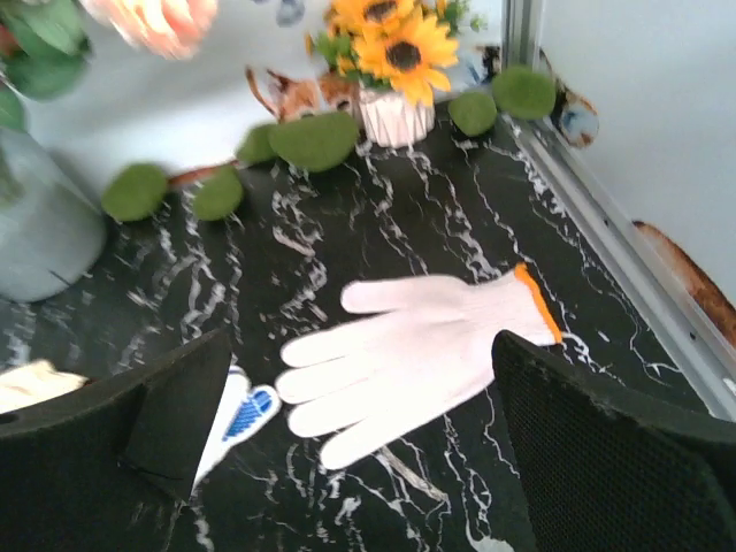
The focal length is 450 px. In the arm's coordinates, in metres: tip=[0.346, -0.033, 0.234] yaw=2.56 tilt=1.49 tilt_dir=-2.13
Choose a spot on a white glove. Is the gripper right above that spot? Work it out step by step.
White glove: at (382, 374)
Where the gripper would land: (427, 481)
Offset right in the picture ≈ -0.031 m
Offset up in the picture ≈ 0.081 m
Picture right, in the arm's axes = (cos(yaw), sin(yaw)) = (cos(2.56), sin(2.56)) = (-0.836, 0.549)
Picture up, in the arm's axes = (-sin(yaw), cos(yaw)) = (-0.549, -0.836)
Move = offset right * picture right + offset up * picture up = -0.031 * (-0.836, 0.549) + 0.081 * (-0.549, -0.836) = (-0.019, -0.085) m
Goal = tip + move = (0.346, -0.033) + (-0.019, -0.085) = (0.327, -0.118) m
Distance to move = sqrt((-0.019)^2 + (-0.085)^2) = 0.087 m
Lined up (within 0.02 m)? 0.087 >= 0.02, so no
